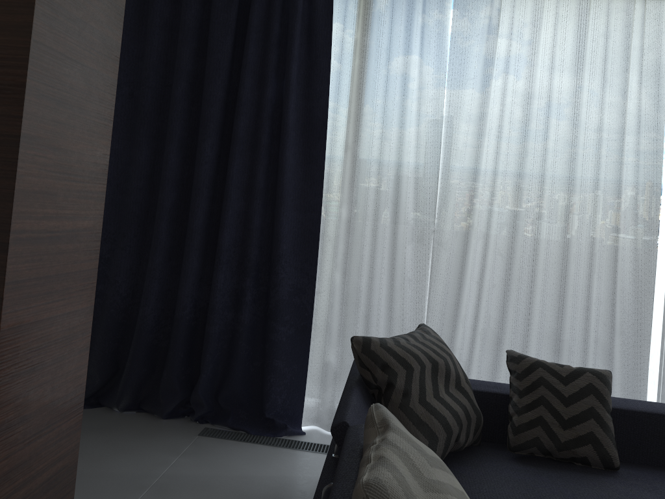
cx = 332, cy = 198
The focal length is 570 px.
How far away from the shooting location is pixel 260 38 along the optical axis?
3.11 meters

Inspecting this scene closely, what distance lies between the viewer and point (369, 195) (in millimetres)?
3107

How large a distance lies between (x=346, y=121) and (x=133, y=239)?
1.33 metres

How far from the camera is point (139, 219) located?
3.15 m

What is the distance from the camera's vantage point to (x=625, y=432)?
2.26 m

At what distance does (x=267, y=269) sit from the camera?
3.10m

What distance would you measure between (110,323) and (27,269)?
5.50ft

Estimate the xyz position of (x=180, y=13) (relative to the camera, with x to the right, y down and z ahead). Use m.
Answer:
(-0.85, -1.03, 3.19)

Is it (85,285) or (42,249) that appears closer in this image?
(42,249)

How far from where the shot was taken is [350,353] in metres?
3.07

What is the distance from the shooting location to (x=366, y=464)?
1149 mm

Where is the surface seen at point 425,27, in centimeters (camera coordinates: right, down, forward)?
(50, -91, 306)

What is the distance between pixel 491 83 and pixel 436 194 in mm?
643

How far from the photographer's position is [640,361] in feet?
9.43

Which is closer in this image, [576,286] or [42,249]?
[42,249]

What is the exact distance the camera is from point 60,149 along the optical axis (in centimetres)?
166

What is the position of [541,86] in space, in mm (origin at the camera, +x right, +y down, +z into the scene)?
(1097, -589, 3015)

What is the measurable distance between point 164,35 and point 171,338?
1655 millimetres

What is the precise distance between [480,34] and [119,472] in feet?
8.92

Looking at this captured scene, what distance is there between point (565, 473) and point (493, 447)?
0.31 m

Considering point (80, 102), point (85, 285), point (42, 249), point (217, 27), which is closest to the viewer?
point (42, 249)

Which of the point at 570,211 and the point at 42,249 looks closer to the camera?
the point at 42,249

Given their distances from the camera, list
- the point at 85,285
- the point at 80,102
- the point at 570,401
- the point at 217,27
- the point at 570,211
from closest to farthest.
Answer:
the point at 80,102 → the point at 85,285 → the point at 570,401 → the point at 570,211 → the point at 217,27
